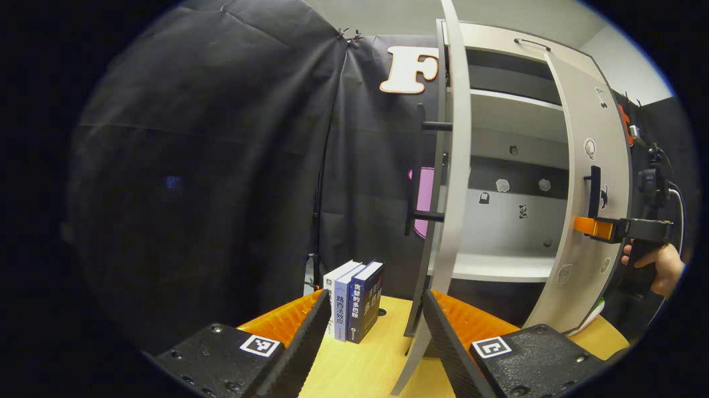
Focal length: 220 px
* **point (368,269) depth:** 0.559 metres
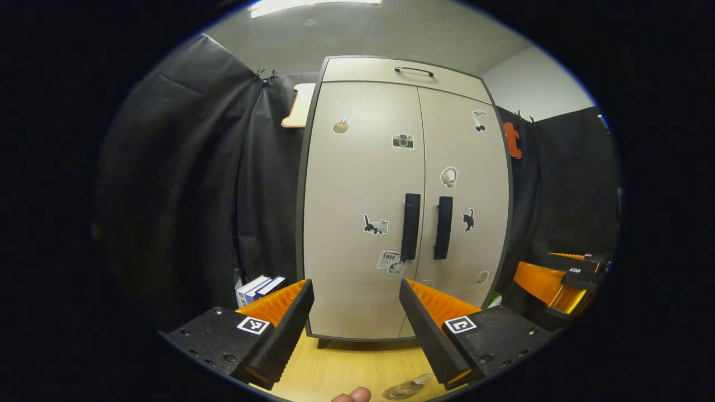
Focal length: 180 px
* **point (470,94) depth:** 0.327 metres
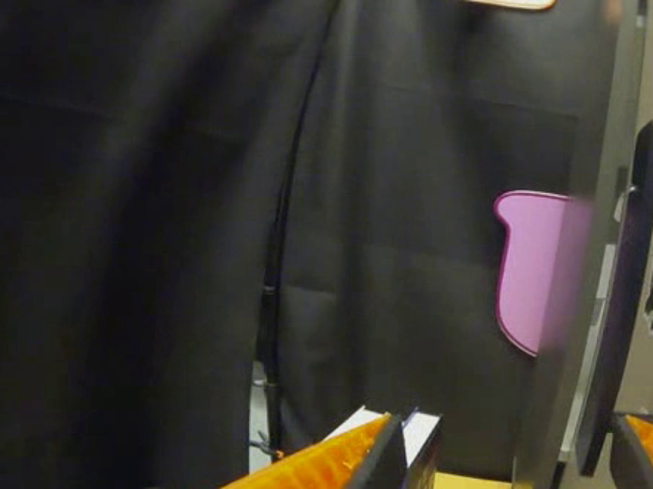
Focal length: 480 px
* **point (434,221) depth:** 0.693 metres
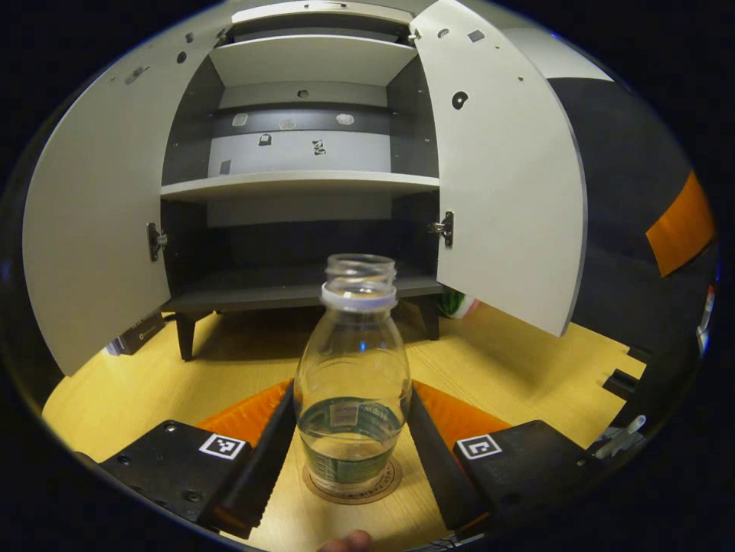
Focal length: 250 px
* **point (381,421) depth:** 0.103 metres
